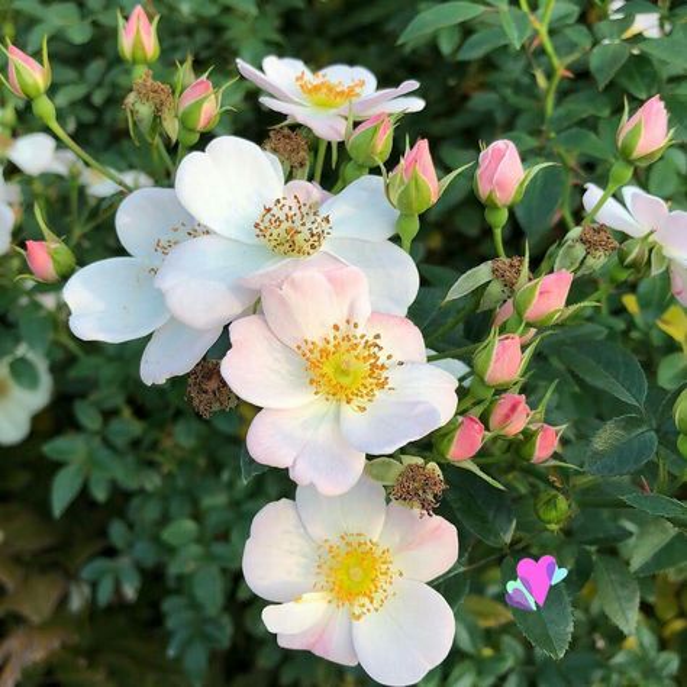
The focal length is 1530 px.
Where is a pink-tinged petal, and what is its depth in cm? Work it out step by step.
Pixel: (210, 280)
Edge pixels: (165, 300), (270, 252)
Apparent size = √((270 - 165)² + (300 - 252)²) = 115 px
Physical size ≈ 2.8 cm
Distance = focal length · physical size / apparent size = 1530 · 2.8 / 115 = 37.3 cm
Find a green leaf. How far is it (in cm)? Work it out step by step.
Pixel: (544, 618)
Edge pixels: (506, 558), (564, 654)
Apparent size = √((564 - 506)² + (654 - 558)²) = 112 px
Physical size ≈ 3.0 cm
Distance = focal length · physical size / apparent size = 1530 · 3.0 / 112 = 41.0 cm
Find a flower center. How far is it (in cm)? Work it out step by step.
Pixel: (347, 365)
Edge pixels: (299, 344), (387, 387)
Apparent size = √((387 - 299)² + (387 - 344)²) = 98 px
Physical size ≈ 2.5 cm
Distance = focal length · physical size / apparent size = 1530 · 2.5 / 98 = 39.0 cm
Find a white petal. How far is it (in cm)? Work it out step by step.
Pixel: (306, 447)
Edge pixels: (252, 421), (361, 473)
Apparent size = √((361 - 252)² + (473 - 421)²) = 121 px
Physical size ≈ 2.9 cm
Distance = focal length · physical size / apparent size = 1530 · 2.9 / 121 = 36.7 cm
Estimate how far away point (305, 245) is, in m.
0.395
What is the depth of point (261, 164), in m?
0.408
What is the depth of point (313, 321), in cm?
37.7
